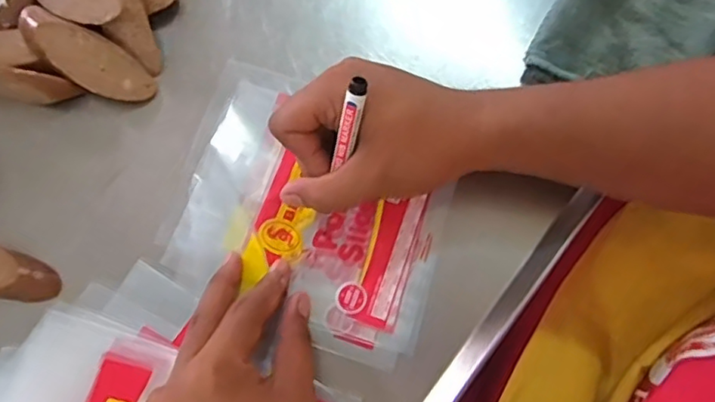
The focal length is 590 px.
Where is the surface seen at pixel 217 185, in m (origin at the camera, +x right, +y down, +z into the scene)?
(-0.103, -0.011, 0.429)

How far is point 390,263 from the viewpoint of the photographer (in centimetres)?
41.3

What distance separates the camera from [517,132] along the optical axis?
360 millimetres

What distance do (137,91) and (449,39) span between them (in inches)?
9.67

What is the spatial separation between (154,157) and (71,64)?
8.8 cm

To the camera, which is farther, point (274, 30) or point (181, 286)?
point (274, 30)

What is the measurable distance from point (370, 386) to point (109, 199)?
0.776 ft

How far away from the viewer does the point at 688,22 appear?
44.7cm

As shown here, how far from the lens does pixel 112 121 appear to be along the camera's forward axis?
0.465 m

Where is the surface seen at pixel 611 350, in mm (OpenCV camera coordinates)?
(206, 121, 474)

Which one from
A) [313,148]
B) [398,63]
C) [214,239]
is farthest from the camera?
[398,63]

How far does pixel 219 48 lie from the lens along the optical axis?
0.463 metres

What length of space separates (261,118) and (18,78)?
172 millimetres

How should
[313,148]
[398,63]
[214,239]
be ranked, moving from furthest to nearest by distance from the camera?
[398,63]
[214,239]
[313,148]

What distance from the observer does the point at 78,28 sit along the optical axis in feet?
1.421

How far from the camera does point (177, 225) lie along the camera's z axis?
1.376 feet

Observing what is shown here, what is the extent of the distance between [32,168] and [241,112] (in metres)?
0.167

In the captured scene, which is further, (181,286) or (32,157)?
(32,157)

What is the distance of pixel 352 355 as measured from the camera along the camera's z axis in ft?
1.306

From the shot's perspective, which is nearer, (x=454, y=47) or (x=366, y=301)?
(x=366, y=301)

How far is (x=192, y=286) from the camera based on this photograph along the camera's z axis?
40.3 centimetres

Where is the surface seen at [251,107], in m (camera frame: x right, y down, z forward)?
(-0.080, -0.070, 0.442)

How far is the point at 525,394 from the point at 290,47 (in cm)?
32.7
